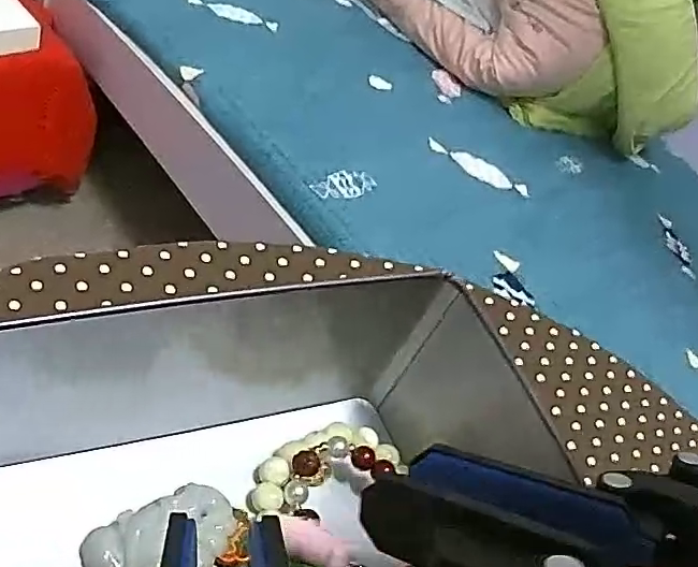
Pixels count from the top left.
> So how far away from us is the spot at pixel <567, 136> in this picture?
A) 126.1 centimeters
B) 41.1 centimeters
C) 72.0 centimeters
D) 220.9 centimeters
A)
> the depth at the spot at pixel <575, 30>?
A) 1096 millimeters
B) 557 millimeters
A)
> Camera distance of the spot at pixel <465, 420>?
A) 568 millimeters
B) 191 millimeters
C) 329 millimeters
B)
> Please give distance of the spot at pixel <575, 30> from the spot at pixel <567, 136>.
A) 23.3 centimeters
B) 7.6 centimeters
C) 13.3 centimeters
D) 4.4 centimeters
A)
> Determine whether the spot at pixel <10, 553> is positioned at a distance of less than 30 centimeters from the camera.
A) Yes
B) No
A)
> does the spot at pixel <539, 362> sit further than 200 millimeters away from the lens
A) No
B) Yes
B)
